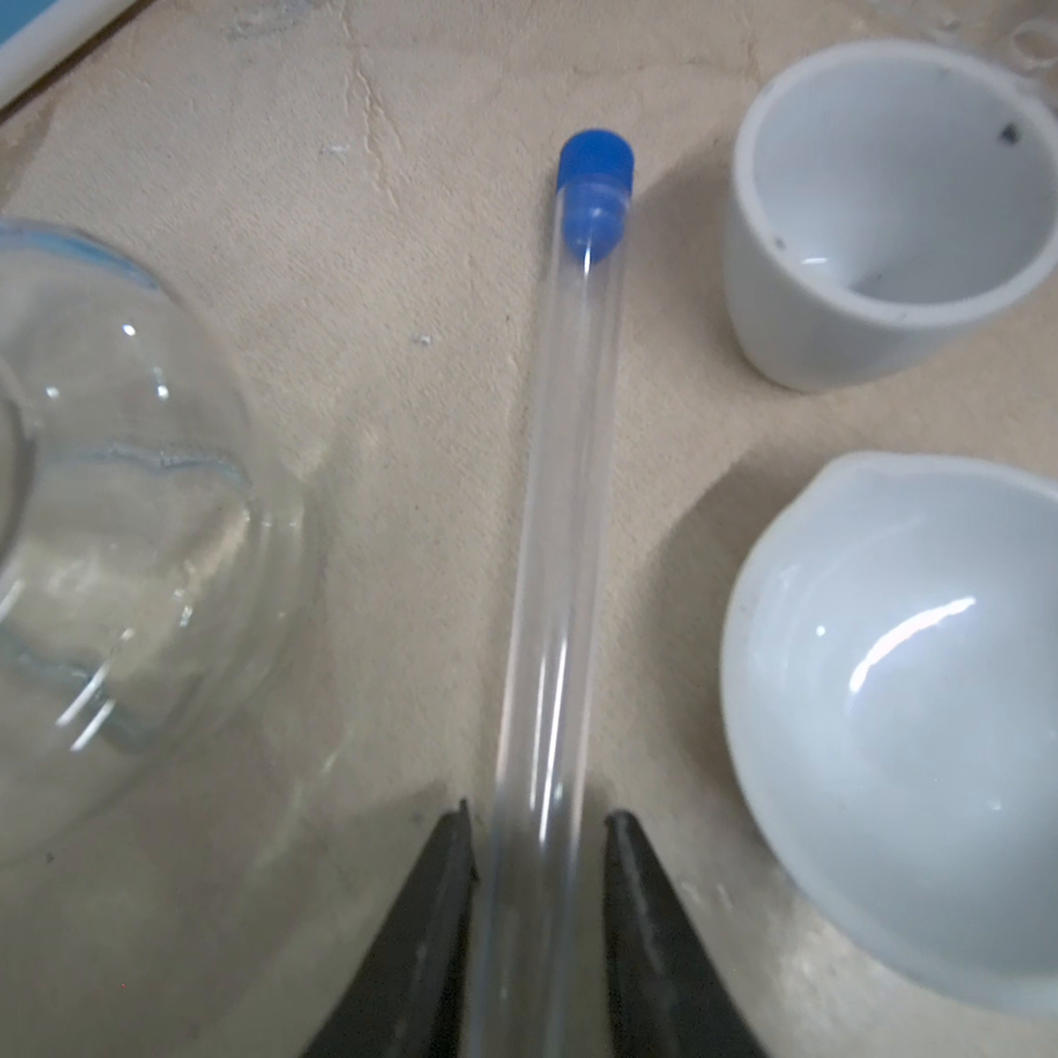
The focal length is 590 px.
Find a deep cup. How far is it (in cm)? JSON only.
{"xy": [905, 211], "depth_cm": 10.0}
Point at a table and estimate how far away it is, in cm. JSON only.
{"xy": [410, 274], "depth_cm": 12.9}
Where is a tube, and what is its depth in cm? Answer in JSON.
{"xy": [551, 549], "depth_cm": 10.8}
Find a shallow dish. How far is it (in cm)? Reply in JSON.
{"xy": [997, 714], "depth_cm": 8.8}
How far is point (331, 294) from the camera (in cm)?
13.0
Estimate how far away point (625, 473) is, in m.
0.114
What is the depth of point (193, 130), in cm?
14.5
